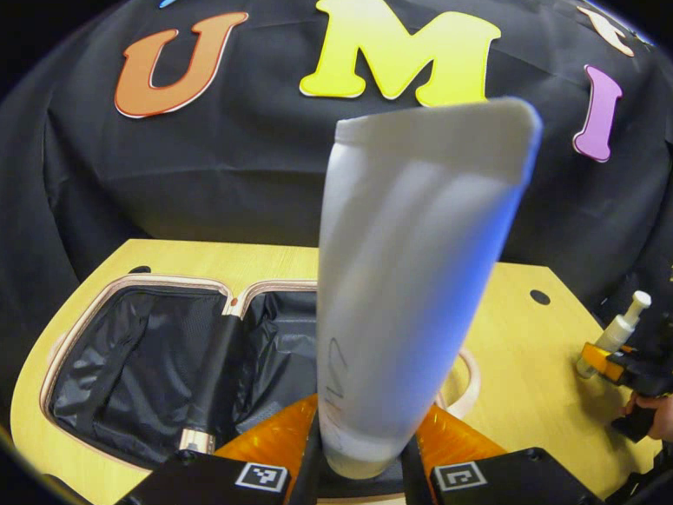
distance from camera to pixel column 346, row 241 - 3in.
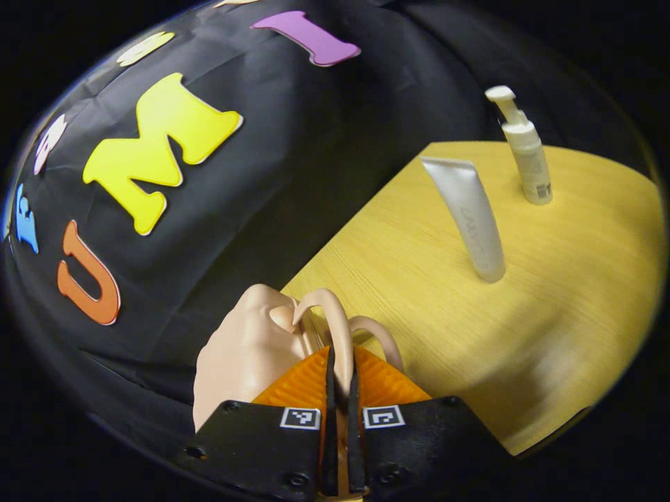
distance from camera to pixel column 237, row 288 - 19in.
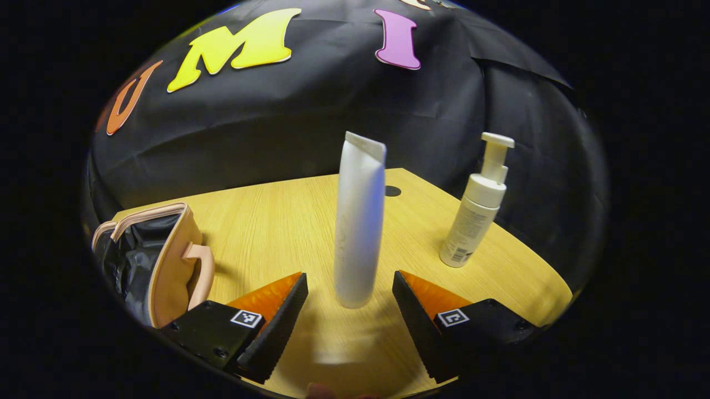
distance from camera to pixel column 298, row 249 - 9in.
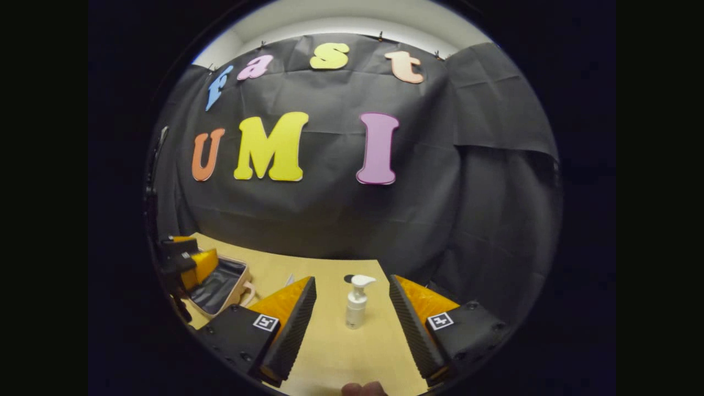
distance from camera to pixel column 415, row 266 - 30in.
